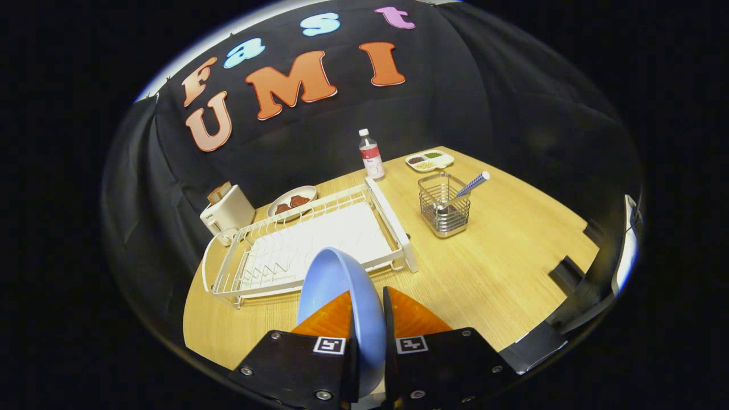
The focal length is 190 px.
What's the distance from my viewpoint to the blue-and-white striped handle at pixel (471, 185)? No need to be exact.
~0.23 meters
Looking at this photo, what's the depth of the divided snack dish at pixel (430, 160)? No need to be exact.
~0.61 meters
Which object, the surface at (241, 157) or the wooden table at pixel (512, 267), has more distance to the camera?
the surface at (241, 157)
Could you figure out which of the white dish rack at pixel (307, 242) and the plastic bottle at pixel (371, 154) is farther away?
the plastic bottle
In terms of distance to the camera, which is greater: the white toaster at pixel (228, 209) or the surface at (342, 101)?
the surface at (342, 101)
